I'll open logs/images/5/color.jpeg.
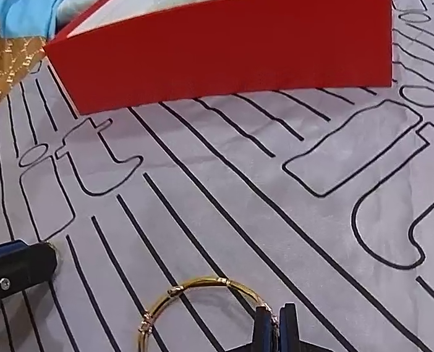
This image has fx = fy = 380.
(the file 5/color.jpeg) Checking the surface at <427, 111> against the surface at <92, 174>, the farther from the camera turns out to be the surface at <92, 174>.
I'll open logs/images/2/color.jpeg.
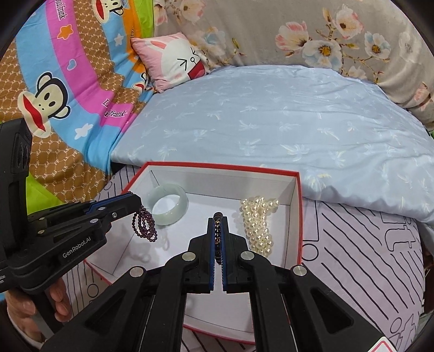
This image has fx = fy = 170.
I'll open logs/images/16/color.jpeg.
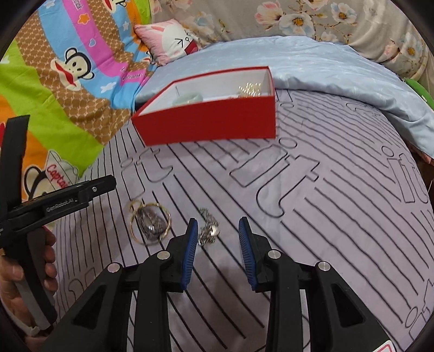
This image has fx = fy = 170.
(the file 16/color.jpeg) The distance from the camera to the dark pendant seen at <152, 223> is 17.3 cm.
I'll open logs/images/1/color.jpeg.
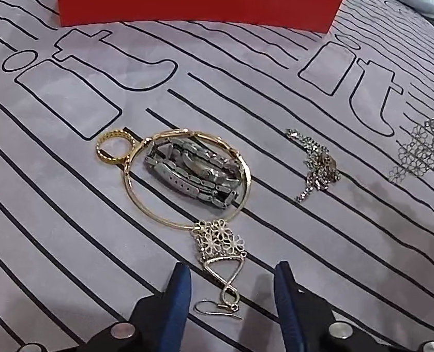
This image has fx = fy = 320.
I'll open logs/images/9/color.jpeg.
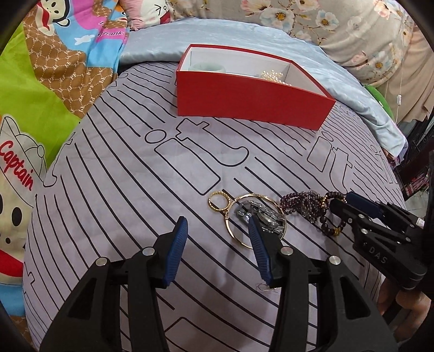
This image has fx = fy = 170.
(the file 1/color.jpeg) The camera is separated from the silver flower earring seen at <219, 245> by 13.8 cm.
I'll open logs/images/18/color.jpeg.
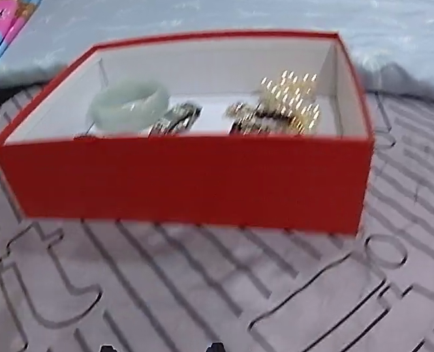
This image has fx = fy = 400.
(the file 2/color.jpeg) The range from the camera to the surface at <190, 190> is 26.8 cm.
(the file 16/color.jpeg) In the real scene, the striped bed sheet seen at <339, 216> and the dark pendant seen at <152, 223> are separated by 19.8 cm, point to point.
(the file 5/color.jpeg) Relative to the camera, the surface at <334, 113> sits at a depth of 20.0 cm.
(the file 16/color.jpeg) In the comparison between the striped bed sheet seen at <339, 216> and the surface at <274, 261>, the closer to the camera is the surface at <274, 261>.
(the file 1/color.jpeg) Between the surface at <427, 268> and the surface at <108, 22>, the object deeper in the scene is the surface at <108, 22>.
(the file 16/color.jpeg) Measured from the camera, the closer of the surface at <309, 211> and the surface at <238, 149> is the surface at <309, 211>.
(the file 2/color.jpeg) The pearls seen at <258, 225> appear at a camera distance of 19.5 cm.
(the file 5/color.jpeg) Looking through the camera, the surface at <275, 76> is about 22.3 cm away.
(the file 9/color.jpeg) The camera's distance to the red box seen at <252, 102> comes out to 19.9 cm.
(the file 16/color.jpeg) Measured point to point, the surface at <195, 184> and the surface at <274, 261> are 14.9 cm apart.
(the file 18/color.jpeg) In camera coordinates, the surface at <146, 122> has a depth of 34.5 cm.
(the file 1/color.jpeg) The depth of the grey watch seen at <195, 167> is 14.3 cm.
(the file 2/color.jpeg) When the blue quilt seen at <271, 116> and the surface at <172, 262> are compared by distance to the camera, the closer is the surface at <172, 262>.
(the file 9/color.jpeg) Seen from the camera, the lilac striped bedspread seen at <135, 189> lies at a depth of 14.7 cm.
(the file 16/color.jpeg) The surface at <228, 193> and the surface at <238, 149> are 7.0 cm apart.
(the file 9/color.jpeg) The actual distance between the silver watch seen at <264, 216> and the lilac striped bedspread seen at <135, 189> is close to 12.2 cm.
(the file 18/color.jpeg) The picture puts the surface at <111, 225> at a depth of 25.3 cm.
